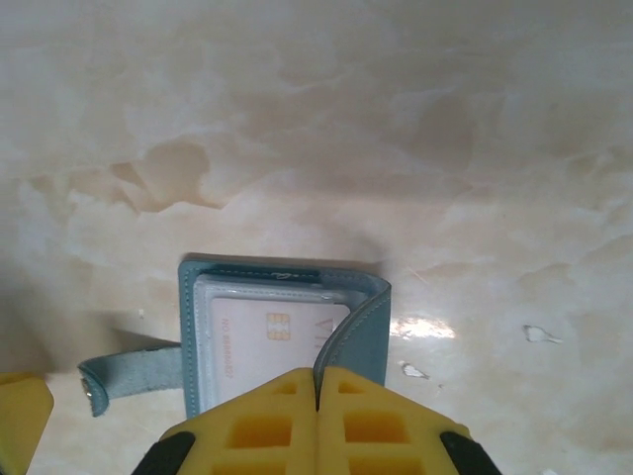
is the card holder at <358, 319> further away than 30 cm from cam
Return a boolean. -> false
please estimate depth for the whitish card at <267, 332> -> 15 cm
depth of the spot at pixel <91, 149> -> 15 cm
Distance from the spot at pixel <356, 95> to the card holder at <358, 319>? -> 8 cm
